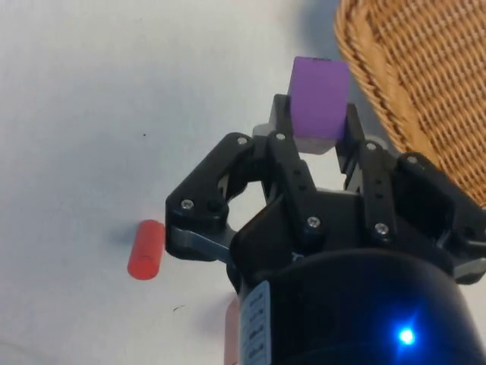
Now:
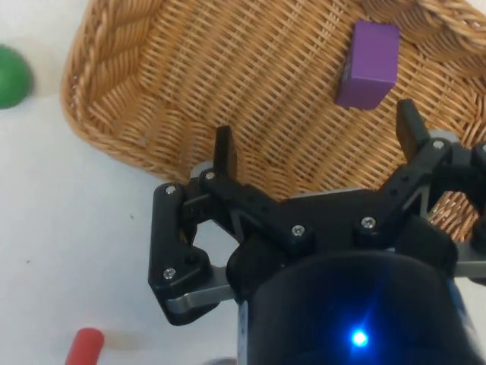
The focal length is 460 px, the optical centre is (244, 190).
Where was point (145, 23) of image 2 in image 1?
out of view
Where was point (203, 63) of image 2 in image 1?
[430, 17]
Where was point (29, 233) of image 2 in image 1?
[168, 106]
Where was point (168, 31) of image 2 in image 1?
out of view
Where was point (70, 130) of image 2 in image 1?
[274, 24]
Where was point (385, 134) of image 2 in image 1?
out of view
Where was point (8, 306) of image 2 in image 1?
[93, 171]
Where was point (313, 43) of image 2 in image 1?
out of view
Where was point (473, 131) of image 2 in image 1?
out of view
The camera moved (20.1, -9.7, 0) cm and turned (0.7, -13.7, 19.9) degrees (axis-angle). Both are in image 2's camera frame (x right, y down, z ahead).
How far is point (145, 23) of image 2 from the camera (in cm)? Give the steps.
In image 1: out of view, so can't triangulate
Depth ≈ 30.6 cm
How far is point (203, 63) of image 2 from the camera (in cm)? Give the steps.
In image 1: (430, 17)
Lens distortion: small
Corrected for the turn = (430, 17) rotated by (-0.7, 13.7, -19.9) degrees = (488, -76)
Shift in x = 488 - 203 = 285 px
Pixels from centre = 488 - 244 = 244 px
Depth = (focal length * move right - pixels from centre * move ahead) / shift = (460 * 20.1 - 244 * 0) / 285 = (9246 - 0) / 285 = 9246 / 285 = 32.4 cm
